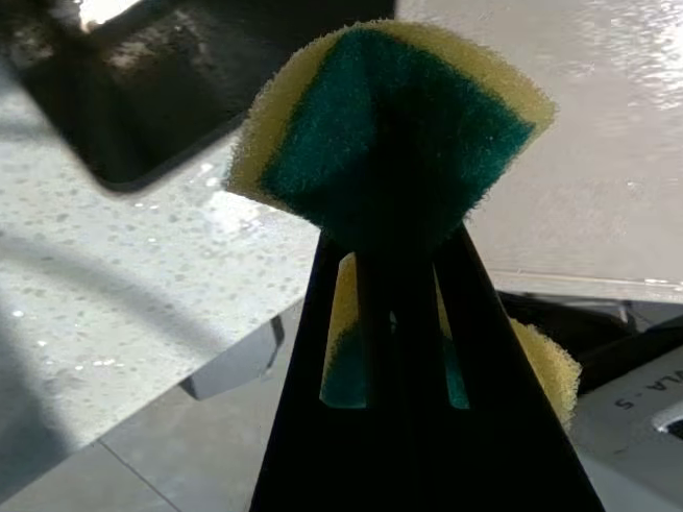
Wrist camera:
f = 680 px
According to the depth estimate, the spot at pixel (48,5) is 420 millimetres from the camera.
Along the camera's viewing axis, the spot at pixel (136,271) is 313 millimetres out.
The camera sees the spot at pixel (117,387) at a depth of 339 millimetres.
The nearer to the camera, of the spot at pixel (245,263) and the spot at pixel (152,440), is the spot at pixel (245,263).
